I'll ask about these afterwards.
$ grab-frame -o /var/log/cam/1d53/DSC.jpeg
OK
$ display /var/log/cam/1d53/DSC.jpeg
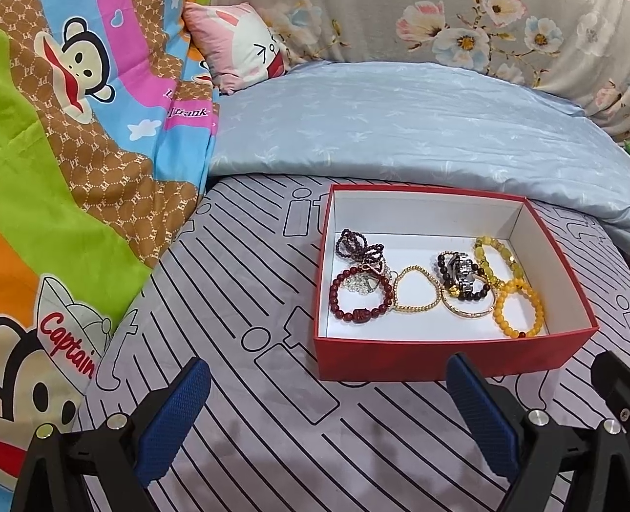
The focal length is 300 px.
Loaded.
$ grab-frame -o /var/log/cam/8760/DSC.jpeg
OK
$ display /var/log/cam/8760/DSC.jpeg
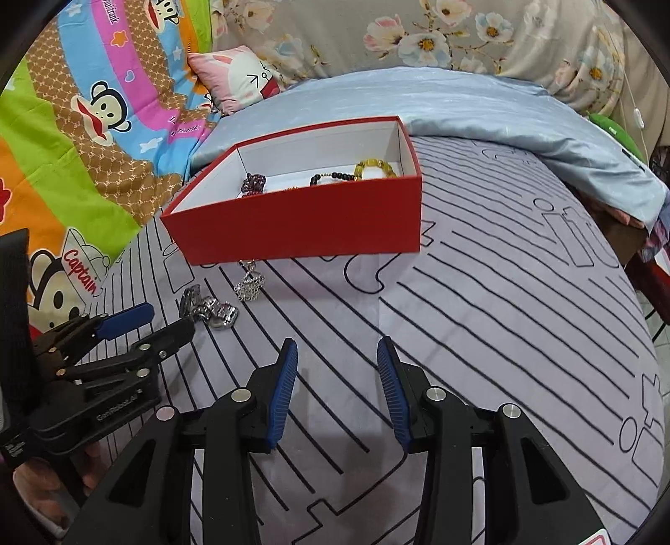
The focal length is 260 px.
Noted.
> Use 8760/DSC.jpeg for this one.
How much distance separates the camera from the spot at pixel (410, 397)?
It's 0.076 m away.
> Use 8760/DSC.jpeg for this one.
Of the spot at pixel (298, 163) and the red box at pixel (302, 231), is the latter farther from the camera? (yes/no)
no
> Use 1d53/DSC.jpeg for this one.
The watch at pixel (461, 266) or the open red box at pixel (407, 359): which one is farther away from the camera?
That would be the watch.
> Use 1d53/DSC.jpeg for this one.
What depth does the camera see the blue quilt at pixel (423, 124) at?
Maybe 0.516 m.
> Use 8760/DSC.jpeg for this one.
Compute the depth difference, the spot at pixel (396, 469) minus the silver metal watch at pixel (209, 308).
I'd say -0.080 m.
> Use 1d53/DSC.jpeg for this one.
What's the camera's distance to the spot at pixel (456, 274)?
Approximately 0.277 m.
